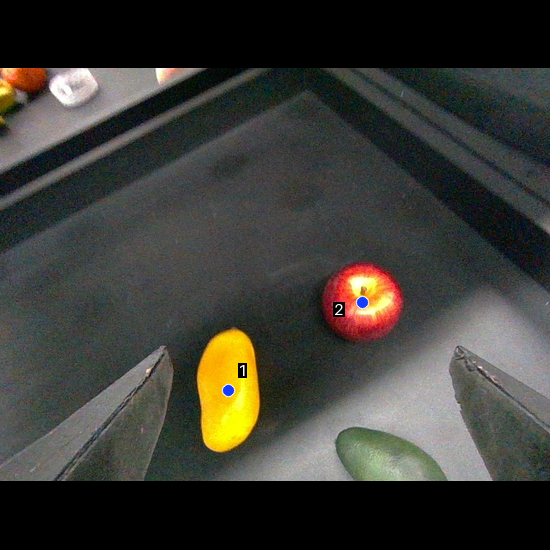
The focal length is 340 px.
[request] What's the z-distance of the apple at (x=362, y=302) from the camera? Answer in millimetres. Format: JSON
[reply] {"result_mm": 330}
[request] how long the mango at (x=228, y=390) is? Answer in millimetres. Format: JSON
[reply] {"result_mm": 115}
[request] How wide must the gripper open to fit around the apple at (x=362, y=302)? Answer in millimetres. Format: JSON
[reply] {"result_mm": 79}
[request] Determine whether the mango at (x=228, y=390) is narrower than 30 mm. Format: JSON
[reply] {"result": false}
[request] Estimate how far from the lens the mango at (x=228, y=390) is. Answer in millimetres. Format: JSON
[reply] {"result_mm": 332}
